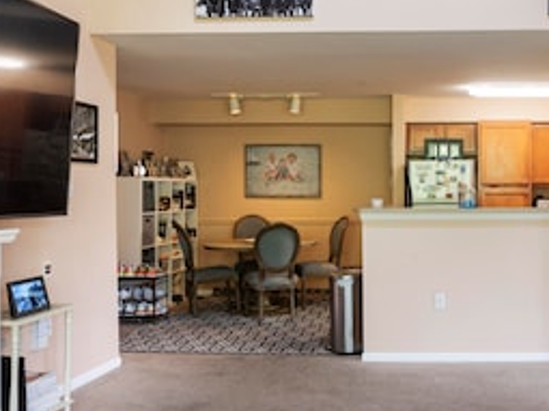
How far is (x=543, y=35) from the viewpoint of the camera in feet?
13.3

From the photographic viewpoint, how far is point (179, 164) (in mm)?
8285

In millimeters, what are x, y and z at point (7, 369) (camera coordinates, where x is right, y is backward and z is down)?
(-1221, -3541, 787)

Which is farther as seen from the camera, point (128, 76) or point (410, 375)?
point (128, 76)

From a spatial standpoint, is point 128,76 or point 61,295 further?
point 128,76

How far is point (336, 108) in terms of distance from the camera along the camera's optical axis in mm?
8231

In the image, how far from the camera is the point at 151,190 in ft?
24.3

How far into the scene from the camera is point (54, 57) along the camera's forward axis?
3.56 meters

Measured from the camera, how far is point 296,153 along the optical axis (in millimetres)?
8655

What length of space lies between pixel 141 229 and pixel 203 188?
1938 mm

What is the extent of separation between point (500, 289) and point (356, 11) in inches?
86.6

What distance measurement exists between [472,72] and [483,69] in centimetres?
15

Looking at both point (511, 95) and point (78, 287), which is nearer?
point (78, 287)

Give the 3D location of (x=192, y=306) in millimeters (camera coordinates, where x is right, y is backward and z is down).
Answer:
(-775, -7169, 1049)

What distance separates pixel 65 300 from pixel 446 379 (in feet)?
7.99

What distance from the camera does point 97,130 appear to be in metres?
4.71

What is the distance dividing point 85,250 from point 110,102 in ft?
3.42

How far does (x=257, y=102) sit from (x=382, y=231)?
157 inches

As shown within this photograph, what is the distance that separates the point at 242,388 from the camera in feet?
14.2

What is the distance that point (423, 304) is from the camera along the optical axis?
474cm

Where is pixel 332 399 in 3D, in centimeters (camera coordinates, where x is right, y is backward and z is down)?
(36, -394, 116)
